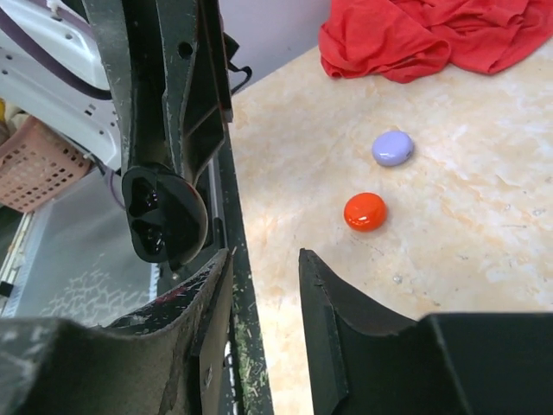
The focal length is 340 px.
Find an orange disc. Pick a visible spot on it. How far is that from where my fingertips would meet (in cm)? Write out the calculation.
Where the fingertips would meet: pixel (267, 256), depth ≈ 14.9 cm
Orange disc: pixel (365, 207), depth ≈ 38.7 cm
Ahead = object depth - fingertip depth = 38.7 - 14.9 = 23.8 cm
Right of the fingertips ≈ 10.6 cm
Down from the fingertips ≈ -2.3 cm
Straight-line distance = sqrt(ahead^2 + right^2 + down^2) = sqrt(23.8^2 + 10.6^2 + (-2.3)^2) = 26.2 cm
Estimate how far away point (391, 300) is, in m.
0.339
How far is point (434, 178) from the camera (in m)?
0.391
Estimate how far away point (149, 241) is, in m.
0.160
